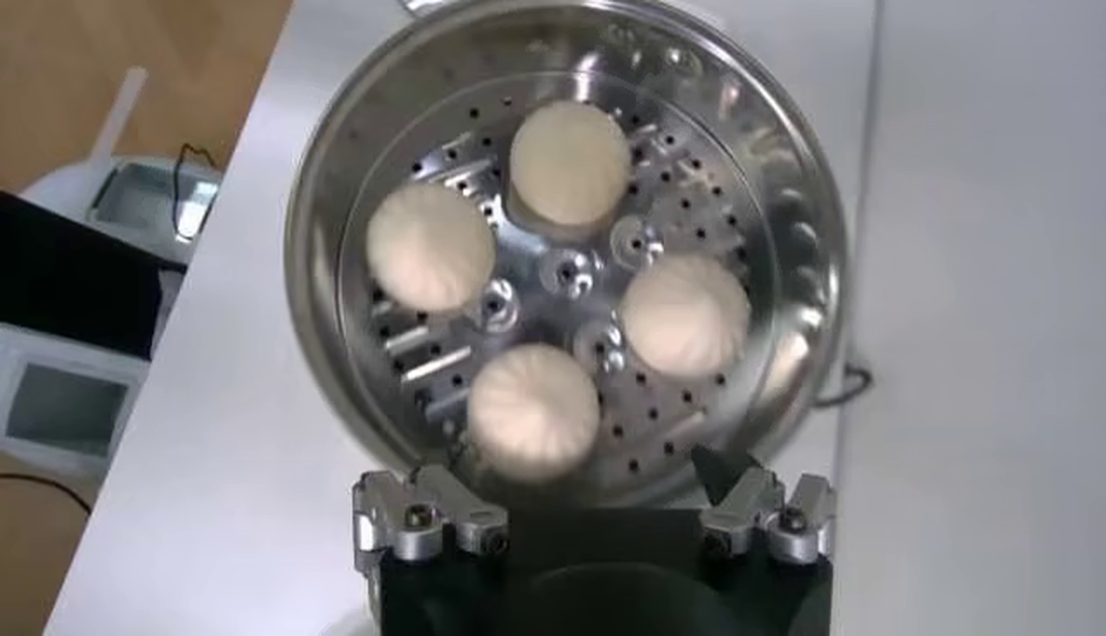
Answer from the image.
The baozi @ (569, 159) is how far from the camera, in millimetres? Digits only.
341
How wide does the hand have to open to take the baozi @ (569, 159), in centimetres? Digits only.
7.3
